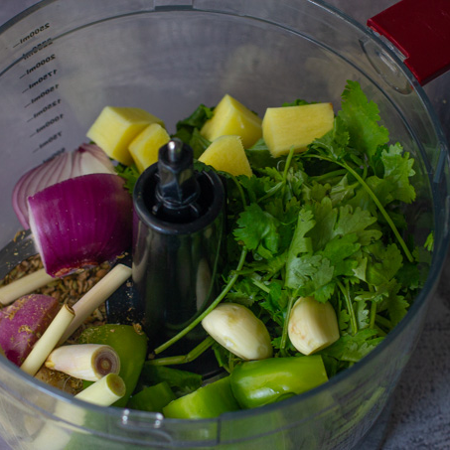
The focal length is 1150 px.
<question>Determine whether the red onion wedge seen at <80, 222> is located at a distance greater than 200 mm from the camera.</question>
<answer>Yes.</answer>
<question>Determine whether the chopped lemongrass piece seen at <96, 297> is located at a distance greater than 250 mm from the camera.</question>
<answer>Yes.</answer>
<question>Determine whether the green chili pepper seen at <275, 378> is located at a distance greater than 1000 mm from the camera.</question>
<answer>No.</answer>
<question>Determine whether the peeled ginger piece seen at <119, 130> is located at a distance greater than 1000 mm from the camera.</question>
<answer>No.</answer>
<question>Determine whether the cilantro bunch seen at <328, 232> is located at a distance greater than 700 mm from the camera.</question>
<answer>No.</answer>
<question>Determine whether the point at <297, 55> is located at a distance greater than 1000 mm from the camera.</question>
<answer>No.</answer>
